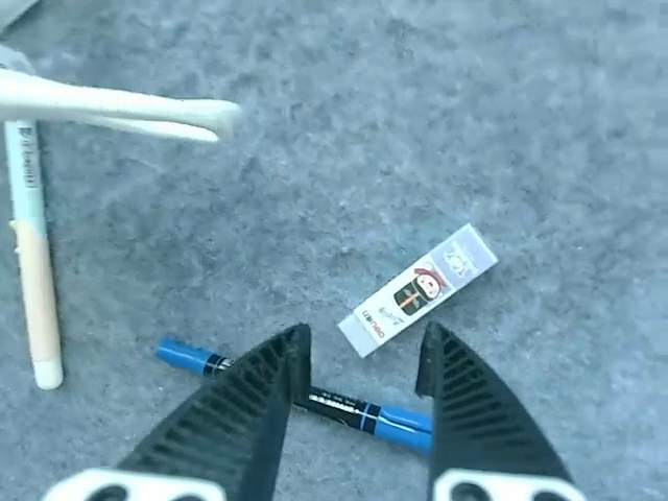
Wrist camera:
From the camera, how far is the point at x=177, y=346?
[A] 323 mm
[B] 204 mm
[B] 204 mm
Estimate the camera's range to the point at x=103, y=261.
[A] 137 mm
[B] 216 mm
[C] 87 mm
[B] 216 mm
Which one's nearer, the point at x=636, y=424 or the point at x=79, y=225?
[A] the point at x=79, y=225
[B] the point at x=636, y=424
[B] the point at x=636, y=424
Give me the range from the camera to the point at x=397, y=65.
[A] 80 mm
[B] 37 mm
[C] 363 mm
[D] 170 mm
[D] 170 mm
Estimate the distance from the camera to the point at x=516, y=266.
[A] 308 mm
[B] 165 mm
[B] 165 mm
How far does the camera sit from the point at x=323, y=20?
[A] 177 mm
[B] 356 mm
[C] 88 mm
[A] 177 mm
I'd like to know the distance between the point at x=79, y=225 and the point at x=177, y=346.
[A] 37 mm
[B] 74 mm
[B] 74 mm
